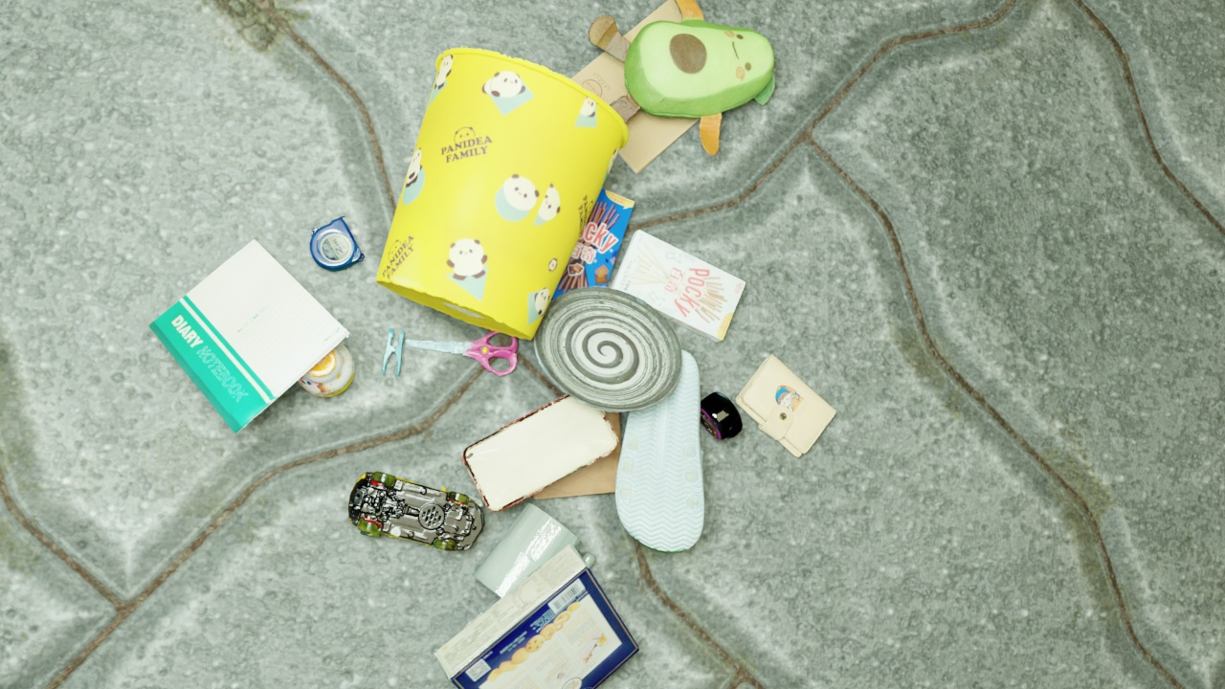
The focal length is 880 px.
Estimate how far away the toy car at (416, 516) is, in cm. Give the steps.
Edges: (349, 498), (483, 528)
Physical span across the line of sight ≈ 15.5 cm
Span in pixels = √((483 − 349)² + (528 − 498)²) = 137 px
Distance = focal length × physical span ÷ span in pixels = 880 × 15.5 ÷ 137 = 99.6 cm
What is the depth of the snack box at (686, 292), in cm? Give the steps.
Edges: (622, 257), (734, 312)
Physical span across the line of sight ≈ 15.8 cm
Span in pixels = √((734 − 622)² + (312 − 257)²) = 125 px
Distance = focal length × physical span ÷ span in pixels = 880 × 15.8 ÷ 125 = 111.2 cm
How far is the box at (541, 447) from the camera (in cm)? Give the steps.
Edges: (474, 485), (605, 414)
Physical span across the line of sight ≈ 17.0 cm
Span in pixels = √((605 − 474)² + (485 − 414)²) = 149 px
Distance = focal length × physical span ÷ span in pixels = 880 × 17.0 ÷ 149 = 100.4 cm
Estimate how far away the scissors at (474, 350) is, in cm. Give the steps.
Edges: (408, 338), (515, 368)
Physical span across the line of sight ≈ 13.3 cm
Span in pixels = √((515 − 408)² + (368 − 338)²) = 111 px
Distance = focal length × physical span ÷ span in pixels = 880 × 13.3 ÷ 111 = 105.4 cm
